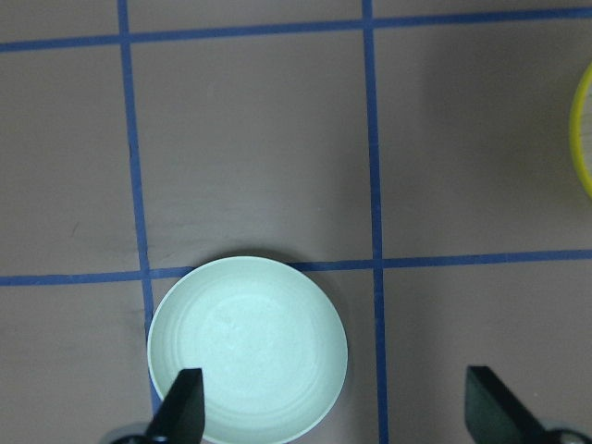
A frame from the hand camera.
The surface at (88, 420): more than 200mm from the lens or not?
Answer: yes
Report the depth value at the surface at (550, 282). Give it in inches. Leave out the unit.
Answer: 17.0
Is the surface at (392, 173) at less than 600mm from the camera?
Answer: yes
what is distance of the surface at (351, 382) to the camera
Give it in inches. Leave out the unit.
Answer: 17.2
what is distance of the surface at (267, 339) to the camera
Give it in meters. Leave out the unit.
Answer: 0.429
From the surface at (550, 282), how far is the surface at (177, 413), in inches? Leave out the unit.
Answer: 16.7
